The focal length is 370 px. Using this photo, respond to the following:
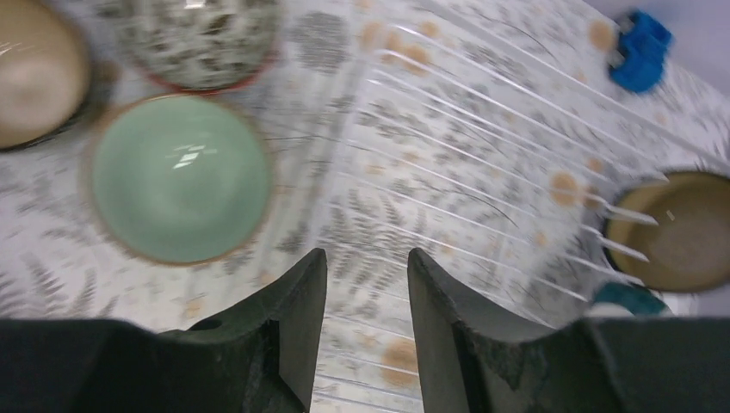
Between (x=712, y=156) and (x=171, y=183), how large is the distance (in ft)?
2.169

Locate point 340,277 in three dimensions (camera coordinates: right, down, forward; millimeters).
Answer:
(-26, 62, 344)

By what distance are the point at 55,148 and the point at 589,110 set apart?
1.757 feet

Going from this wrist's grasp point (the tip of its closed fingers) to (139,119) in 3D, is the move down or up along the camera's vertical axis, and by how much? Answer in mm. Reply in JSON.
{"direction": "up", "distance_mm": 81}

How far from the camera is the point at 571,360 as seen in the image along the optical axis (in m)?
0.035

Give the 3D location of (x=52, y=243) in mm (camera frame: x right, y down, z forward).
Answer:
(-241, 25, 281)

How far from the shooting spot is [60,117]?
28.6 centimetres

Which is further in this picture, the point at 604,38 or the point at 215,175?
the point at 604,38

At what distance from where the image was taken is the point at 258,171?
0.276 m

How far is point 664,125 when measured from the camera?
1.570 feet

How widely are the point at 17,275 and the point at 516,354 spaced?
362mm

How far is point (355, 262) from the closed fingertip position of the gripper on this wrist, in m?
0.202

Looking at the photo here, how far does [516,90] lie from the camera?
413mm

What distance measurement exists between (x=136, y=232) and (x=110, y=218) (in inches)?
0.73

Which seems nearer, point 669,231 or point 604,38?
point 669,231

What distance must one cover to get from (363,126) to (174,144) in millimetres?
165

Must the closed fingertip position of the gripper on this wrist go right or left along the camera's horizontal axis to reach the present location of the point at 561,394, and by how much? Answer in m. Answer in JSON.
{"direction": "right", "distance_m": 0.020}

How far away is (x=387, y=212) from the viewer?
36.1 cm

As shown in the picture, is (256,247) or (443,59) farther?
(443,59)

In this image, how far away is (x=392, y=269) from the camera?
1.180ft

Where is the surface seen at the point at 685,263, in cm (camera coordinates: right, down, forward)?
(30.3, 5.1, 35.2)

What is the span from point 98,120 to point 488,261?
37.6cm

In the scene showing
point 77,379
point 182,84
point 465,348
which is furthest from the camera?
point 182,84

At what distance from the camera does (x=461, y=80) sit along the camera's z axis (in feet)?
1.290

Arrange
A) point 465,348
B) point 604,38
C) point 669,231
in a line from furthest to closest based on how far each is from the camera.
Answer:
point 604,38
point 669,231
point 465,348

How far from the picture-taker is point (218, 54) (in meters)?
0.301

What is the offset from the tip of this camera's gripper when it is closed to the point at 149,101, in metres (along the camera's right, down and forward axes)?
(-0.147, -0.092, 0.100)
